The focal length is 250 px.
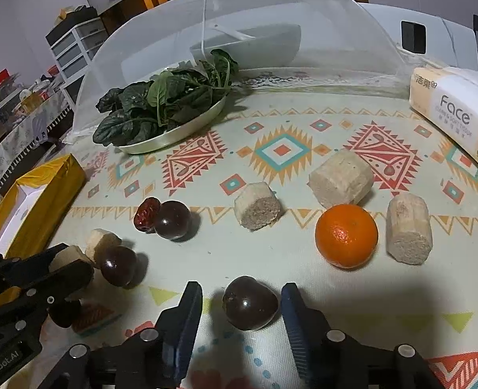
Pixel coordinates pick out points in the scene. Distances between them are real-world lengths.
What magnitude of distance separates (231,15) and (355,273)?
0.459 m

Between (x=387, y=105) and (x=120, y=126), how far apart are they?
32.2 cm

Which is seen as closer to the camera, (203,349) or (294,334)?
(294,334)

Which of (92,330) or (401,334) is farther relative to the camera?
(92,330)

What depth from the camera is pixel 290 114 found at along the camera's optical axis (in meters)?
0.263

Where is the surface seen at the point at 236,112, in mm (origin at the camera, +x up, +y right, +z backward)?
(105, -4, -299)

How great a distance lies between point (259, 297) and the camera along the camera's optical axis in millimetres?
106

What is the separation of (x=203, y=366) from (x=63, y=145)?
606 millimetres

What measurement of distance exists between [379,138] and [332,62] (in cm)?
14.8

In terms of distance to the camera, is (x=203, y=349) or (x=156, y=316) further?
(x=156, y=316)

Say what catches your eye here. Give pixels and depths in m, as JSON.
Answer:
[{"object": "dark passion fruit", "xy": [251, 302], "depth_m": 0.105}]

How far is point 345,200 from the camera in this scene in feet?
0.437

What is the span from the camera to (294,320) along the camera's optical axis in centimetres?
8.4

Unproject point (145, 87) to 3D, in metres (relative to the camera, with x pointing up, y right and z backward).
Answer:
(0.145, -0.120, -0.283)

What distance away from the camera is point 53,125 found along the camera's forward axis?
47.62 inches

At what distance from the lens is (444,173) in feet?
0.498

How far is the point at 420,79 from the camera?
18.5 cm

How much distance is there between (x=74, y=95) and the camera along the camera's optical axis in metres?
1.275
